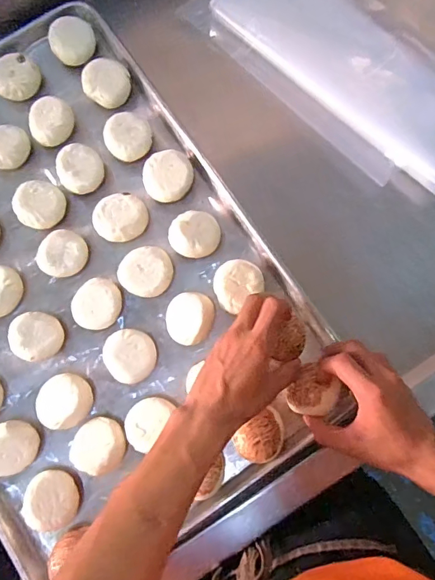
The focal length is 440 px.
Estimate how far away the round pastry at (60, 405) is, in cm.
48.1
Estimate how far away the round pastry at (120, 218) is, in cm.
51.4
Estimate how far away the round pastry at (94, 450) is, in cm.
47.4
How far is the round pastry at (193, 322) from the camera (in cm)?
49.2
